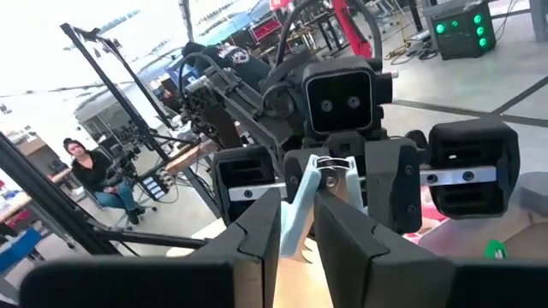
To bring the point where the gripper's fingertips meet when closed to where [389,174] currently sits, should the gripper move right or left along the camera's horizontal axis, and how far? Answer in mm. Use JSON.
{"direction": "right", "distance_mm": 52}

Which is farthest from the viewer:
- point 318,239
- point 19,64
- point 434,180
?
point 19,64

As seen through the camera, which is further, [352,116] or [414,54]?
[414,54]

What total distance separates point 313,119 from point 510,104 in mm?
2528

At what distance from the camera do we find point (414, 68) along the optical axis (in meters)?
3.577

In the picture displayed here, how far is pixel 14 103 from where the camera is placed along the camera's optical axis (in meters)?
3.893

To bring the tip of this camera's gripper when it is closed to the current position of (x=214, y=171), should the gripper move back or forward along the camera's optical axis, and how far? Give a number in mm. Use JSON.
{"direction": "forward", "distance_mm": 89}

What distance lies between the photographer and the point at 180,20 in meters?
4.160

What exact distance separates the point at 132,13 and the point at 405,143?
4796 mm

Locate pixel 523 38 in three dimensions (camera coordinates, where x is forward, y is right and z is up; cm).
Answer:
(273.3, 248.3, 112.7)

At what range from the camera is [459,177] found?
0.171 m

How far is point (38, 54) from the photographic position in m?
3.833

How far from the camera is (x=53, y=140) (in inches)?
162.47

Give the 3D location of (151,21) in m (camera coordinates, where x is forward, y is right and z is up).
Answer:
(4.069, -1.781, 1.930)

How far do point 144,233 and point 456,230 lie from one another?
630mm

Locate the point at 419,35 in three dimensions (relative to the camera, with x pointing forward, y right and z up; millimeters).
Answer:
(4053, 2165, 1724)

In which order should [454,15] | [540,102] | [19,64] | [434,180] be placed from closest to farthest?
1. [434,180]
2. [540,102]
3. [454,15]
4. [19,64]

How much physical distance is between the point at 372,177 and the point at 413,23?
542.4 cm

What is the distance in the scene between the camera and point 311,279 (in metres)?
0.509

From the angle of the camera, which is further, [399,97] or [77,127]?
[77,127]

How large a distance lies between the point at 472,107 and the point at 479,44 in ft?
3.662

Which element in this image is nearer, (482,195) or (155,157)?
(482,195)

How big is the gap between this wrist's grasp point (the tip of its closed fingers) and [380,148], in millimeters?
78

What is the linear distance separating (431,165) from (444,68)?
3.592m

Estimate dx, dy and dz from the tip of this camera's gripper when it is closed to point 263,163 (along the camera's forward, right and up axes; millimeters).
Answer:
(90, -17, 11)

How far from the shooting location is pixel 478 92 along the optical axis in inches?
93.08

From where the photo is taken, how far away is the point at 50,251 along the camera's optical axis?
3812 millimetres
